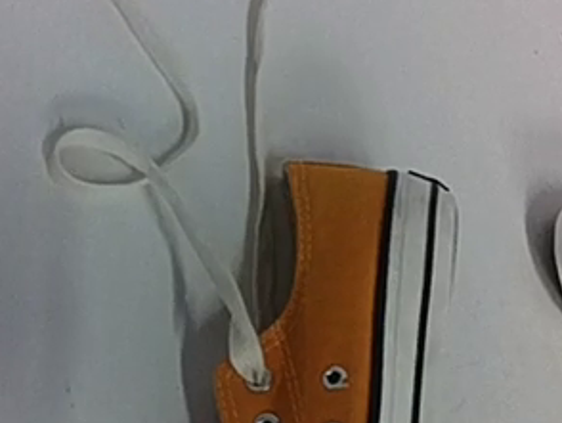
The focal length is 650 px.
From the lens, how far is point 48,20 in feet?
0.845

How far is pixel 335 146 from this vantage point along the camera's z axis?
31.2cm

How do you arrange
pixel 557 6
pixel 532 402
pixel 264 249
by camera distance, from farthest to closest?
pixel 557 6 → pixel 532 402 → pixel 264 249

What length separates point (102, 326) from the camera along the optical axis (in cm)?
23.4

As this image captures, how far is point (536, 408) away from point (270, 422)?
0.622 feet

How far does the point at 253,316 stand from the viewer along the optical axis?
263 mm

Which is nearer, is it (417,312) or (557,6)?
(417,312)

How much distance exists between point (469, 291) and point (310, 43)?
0.152 metres

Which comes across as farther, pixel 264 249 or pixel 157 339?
pixel 264 249

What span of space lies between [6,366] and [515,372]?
0.845 ft

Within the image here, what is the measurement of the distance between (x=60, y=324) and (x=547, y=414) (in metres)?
0.268

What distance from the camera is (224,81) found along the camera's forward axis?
291mm

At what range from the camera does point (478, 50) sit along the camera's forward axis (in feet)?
1.283

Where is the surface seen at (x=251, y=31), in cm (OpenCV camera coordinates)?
(-1.4, -8.7, 30.7)

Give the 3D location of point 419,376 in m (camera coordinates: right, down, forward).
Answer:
(0.049, 0.057, 0.219)

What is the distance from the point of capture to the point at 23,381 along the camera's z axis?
21.4 centimetres

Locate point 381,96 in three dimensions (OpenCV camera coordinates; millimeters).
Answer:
(53, -60, 336)

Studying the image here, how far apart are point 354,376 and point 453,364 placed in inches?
4.65

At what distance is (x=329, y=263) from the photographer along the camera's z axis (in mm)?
241

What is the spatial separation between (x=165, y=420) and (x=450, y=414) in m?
0.145

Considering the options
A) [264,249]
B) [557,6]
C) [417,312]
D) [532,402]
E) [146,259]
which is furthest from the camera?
[557,6]

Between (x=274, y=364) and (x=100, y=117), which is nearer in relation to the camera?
(x=274, y=364)

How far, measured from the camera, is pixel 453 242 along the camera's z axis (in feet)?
0.800
